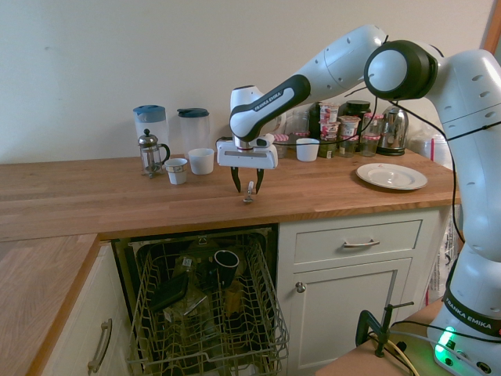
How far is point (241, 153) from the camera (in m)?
1.01
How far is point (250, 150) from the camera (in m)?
0.99
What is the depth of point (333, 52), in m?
0.67
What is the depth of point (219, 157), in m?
1.04
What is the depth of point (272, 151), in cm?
97.0
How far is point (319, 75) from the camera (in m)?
0.70
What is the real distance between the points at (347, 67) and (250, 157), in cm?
43.4
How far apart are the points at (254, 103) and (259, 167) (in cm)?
26.8
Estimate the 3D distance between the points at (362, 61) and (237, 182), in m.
0.56
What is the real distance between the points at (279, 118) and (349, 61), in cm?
27.1
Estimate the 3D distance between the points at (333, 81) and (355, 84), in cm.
5.0
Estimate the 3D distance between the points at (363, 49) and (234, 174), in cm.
56.3
